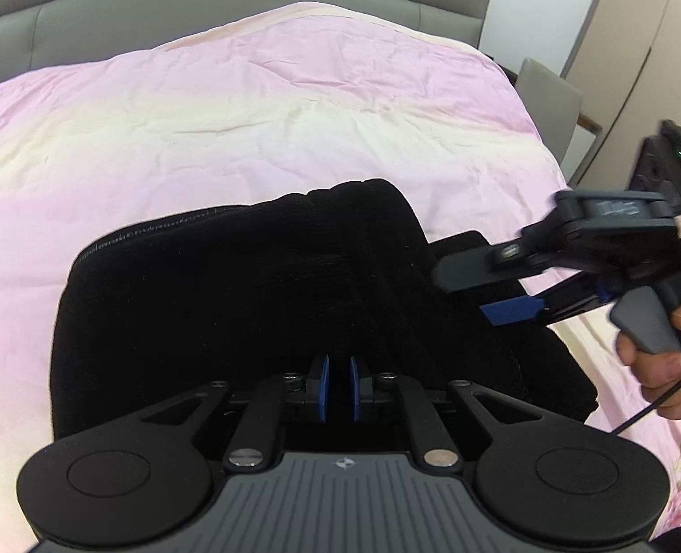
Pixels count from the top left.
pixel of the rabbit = No rabbit in view
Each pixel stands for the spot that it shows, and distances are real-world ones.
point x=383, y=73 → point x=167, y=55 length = 20.5 in
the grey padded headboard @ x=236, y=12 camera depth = 27.4 in
